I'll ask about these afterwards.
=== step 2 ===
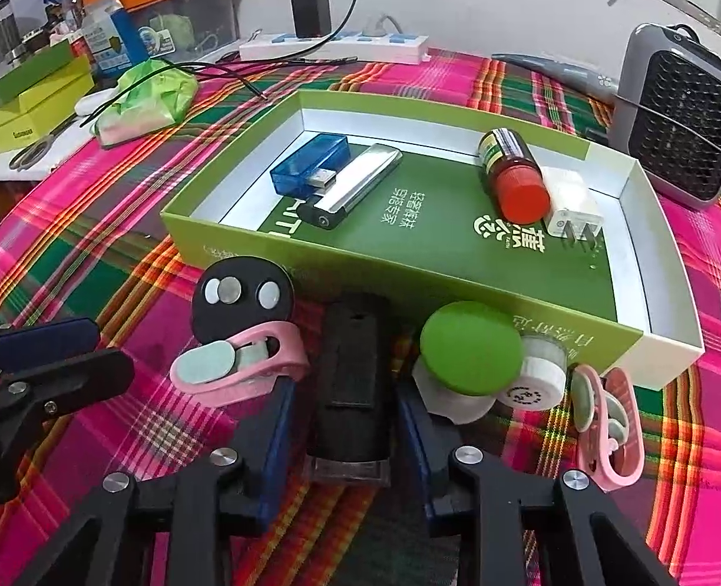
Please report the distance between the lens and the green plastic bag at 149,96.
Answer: 26.2 cm.
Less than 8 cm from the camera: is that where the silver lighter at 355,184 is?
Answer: No.
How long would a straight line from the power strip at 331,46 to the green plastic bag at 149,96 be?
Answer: 23.2 cm.
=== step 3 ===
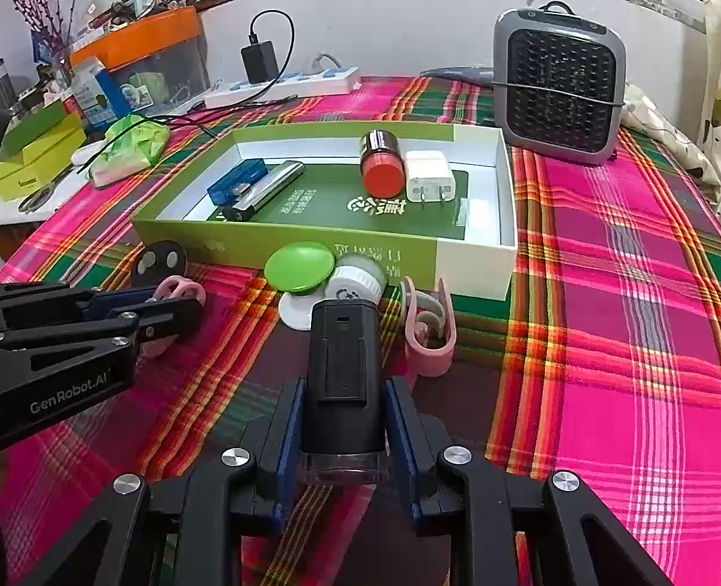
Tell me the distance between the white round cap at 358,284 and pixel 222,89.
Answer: 53.6 cm.
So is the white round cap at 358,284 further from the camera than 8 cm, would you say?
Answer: Yes.
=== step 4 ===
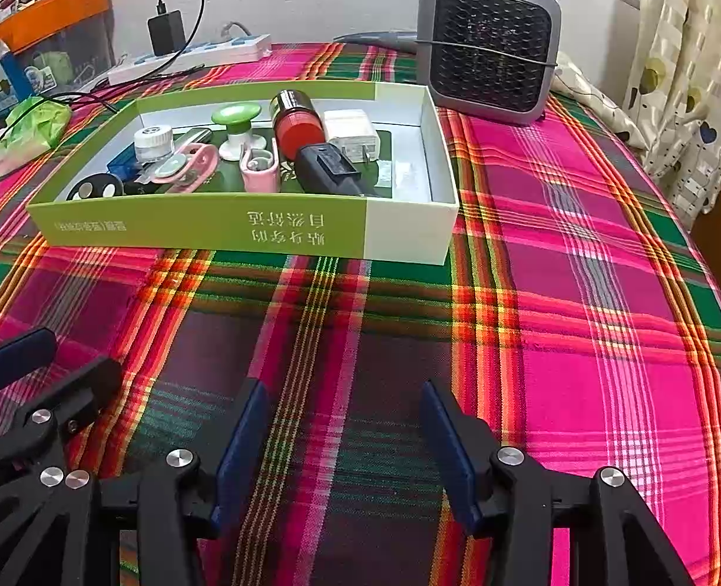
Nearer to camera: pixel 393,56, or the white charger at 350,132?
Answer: The white charger at 350,132.
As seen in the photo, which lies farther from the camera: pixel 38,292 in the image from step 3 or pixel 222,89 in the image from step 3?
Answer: Pixel 222,89 in the image from step 3.
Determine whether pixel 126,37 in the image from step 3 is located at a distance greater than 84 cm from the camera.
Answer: No.
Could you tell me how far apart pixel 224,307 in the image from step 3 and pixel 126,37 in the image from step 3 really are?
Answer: 65.1 cm.
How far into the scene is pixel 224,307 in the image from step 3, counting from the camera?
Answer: 19.3 cm.
